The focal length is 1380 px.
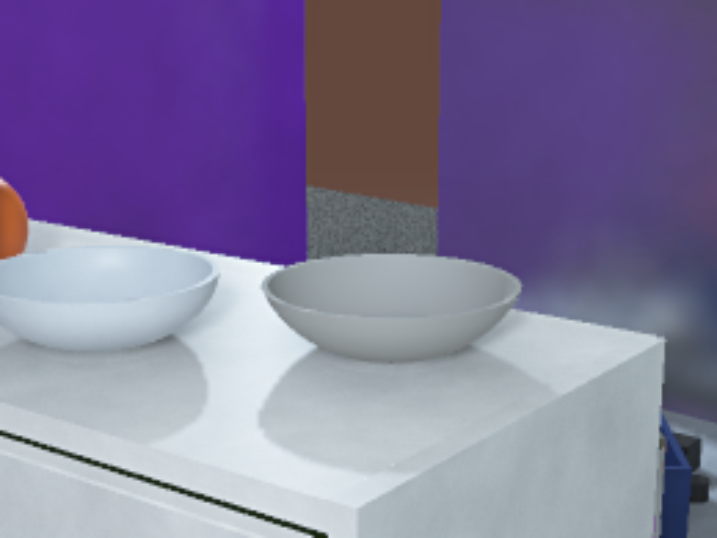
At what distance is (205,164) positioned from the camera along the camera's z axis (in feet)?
5.284

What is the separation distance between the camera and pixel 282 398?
555mm

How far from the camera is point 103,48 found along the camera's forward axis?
1479 mm

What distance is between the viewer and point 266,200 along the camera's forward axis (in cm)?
169.3

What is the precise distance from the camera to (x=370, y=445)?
505mm

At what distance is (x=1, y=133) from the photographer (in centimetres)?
140.3

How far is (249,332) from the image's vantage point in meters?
0.647
